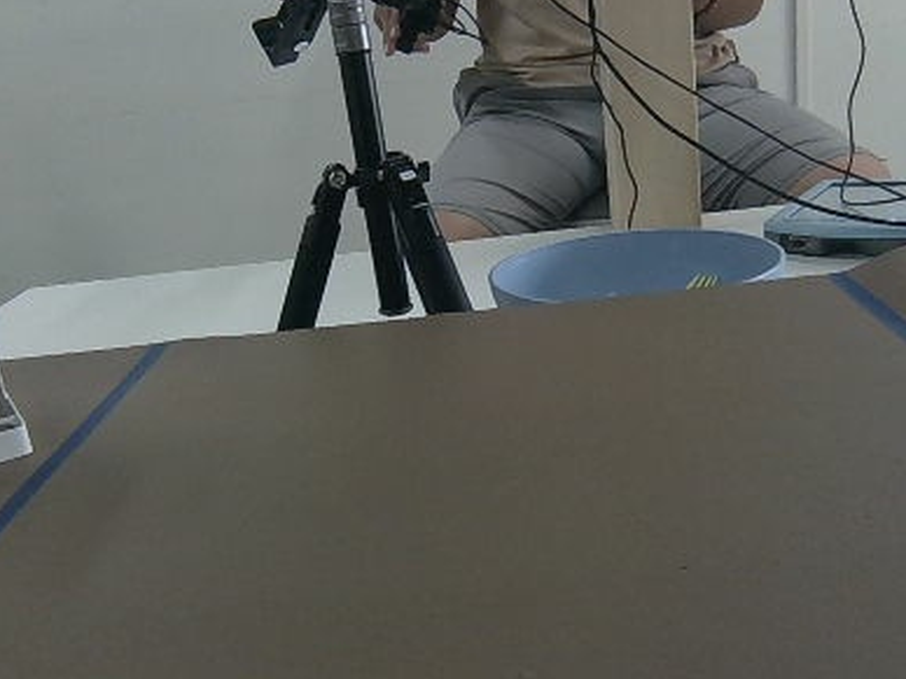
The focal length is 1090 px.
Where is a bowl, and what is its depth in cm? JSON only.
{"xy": [619, 264], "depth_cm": 81.0}
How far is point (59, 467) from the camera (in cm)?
48.4
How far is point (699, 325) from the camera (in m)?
0.570
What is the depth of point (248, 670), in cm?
31.8
